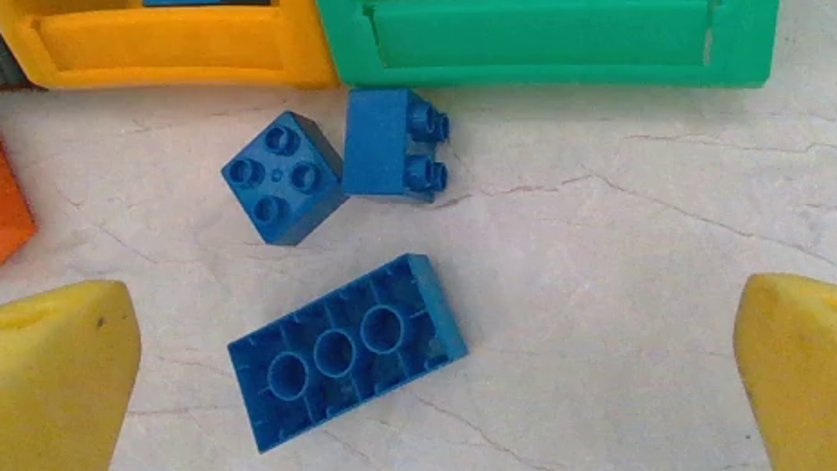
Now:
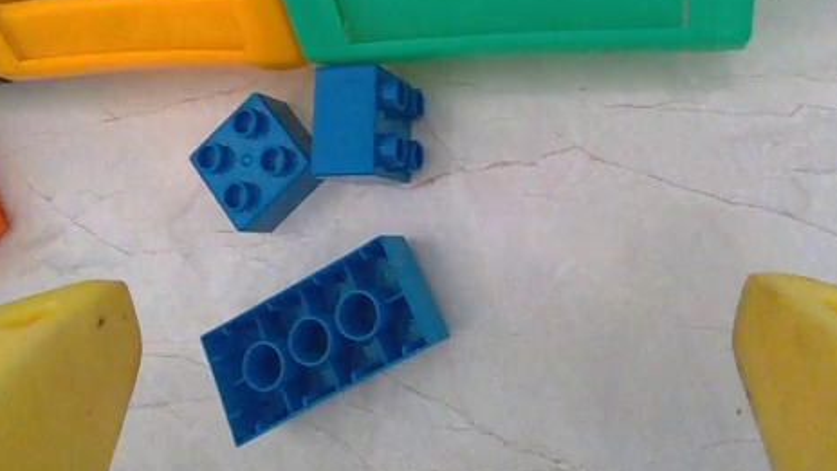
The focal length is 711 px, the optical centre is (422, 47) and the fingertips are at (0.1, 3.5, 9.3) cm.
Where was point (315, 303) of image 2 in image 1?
[340, 316]
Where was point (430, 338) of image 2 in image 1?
[451, 354]
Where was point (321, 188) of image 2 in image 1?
[347, 205]
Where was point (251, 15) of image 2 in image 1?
[290, 36]
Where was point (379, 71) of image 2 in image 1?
[410, 95]
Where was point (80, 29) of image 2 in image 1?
[120, 43]
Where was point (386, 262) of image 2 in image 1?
[411, 279]
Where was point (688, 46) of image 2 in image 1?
[707, 83]
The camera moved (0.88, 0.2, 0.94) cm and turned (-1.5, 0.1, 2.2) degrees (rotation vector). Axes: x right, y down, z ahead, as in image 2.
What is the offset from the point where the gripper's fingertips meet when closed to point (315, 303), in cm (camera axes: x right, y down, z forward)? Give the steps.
In image 1: (340, 316)
Lens distortion: small
With the camera's turn undone = (340, 316) rotated by (1.5, -0.1, -2.2) degrees = (349, 298)
Parallax in x = 349 - 315 = 34 px
Pixels from centre = 349 - 422 = -73 px
Depth = (focal length * move right - pixels from centre * move ahead) / parallax = (711 * 0.88 - (-73) * 0.94) / 34 = (625.68 - (-68.62)) / 34 = 694.3 / 34 = 20.4 cm
Right of the camera = (x - centre x) * depth / focal length = (315 - 422) * 20.4 / 711 = -3.1 cm
Down from the camera = (y - centre y) * depth / focal length = (303 - 47) * 20.4 / 711 = 7.3 cm
From the fingertips = (right, down, depth) - fingertips = (-3.1, 7.3, 20.4) - (0.1, 3.5, 9.3) = (-3.2, 3.8, 11.1) cm
If I closed now, would that point be between the fingertips? no
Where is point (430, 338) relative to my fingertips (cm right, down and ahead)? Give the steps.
In image 1: (451, 354)
Lens distortion: small
With the camera's turn undone = (451, 354) rotated by (1.5, -0.1, -2.2) degrees = (461, 331)
Parallax in x = 461 - 430 = 31 px
Pixels from centre = 461 - 422 = 39 px
Depth = (focal length * move right - pixels from centre * move ahead) / parallax = (711 * 0.88 - 39 * 0.94) / 31 = (625.68 - 36.66) / 31 = 589.02 / 31 = 19.0 cm
Right of the camera = (x - centre x) * depth / focal length = (430 - 422) * 19.0 / 711 = 0.2 cm
Down from the camera = (y - centre y) * depth / focal length = (338 - 47) * 19.0 / 711 = 7.8 cm
From the fingertips = (right, down, depth) - fingertips = (0.2, 7.8, 19.0) - (0.1, 3.5, 9.3) = (0.1, 4.3, 9.7) cm
If I closed now, would that point be between the fingertips? no
